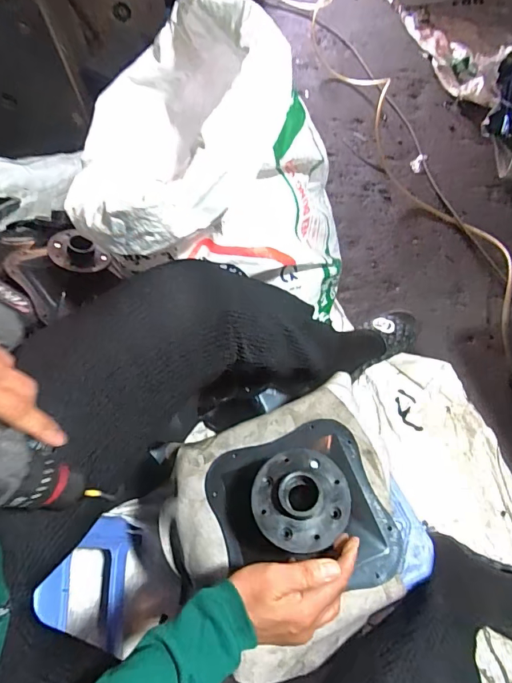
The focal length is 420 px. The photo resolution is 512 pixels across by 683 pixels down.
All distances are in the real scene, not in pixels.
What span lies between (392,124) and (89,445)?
130.3 cm

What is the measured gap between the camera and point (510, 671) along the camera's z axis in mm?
587

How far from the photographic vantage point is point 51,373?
16.41 inches

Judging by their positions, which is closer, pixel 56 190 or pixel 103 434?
pixel 103 434

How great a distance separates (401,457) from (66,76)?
1233 mm

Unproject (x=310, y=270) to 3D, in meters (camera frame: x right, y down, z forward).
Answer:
(0.097, -0.127, 0.735)

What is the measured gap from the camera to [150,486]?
0.744 m

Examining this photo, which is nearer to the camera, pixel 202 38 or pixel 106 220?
pixel 106 220

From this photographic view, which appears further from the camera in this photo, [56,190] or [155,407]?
[56,190]

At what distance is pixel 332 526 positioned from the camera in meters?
0.403

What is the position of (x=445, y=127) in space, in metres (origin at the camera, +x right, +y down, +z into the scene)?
(0.594, -0.671, 1.250)

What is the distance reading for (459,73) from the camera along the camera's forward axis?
1.380 m

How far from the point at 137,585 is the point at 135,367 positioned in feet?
1.376

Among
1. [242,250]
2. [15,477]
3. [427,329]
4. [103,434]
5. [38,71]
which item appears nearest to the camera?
[15,477]

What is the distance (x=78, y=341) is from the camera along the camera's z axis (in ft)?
1.428

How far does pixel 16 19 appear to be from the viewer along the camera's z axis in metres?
0.957

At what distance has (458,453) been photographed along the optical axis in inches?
28.51

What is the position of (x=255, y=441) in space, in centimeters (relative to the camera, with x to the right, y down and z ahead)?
(0.0, 12.3, 52.8)

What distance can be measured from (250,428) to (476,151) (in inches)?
44.27

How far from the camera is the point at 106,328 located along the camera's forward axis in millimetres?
439

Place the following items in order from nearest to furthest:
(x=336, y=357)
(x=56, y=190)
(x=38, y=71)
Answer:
(x=336, y=357)
(x=38, y=71)
(x=56, y=190)

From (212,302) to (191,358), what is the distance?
6.8 centimetres

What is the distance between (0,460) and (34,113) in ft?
3.901
